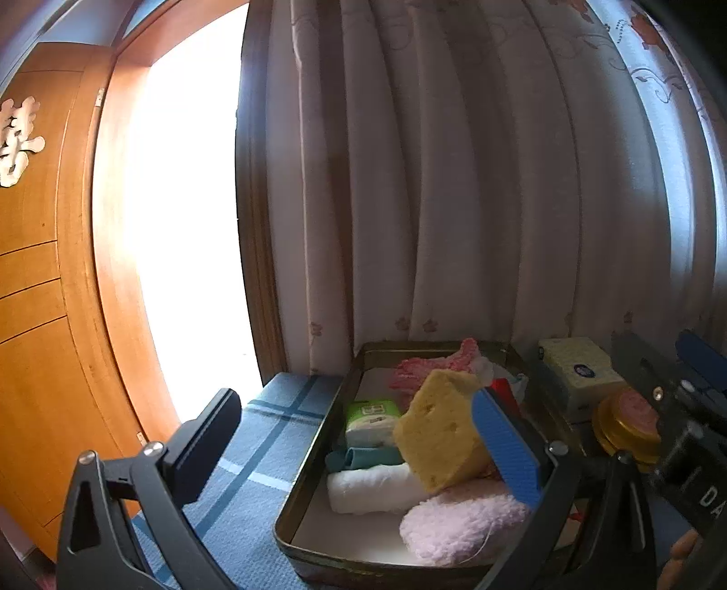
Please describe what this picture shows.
The picture shows a tray of assorted soft items on a cloth-covered table in front of a curtain, with an open wooden door or shutter to the left and dark gripper parts in the foreground.
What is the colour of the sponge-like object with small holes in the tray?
The sponge-like object is yellow.
Say whether the teal cloth seen at [364, 459] is located less than 100 mm from the camera that shot this. Answer yes or no.
no
Which is nearer in depth, the yellow sponge seen at [436, 436] or the spot at [293, 269]?
the yellow sponge seen at [436, 436]
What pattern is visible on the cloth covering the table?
The cloth has a checked pattern of crossing stripes.
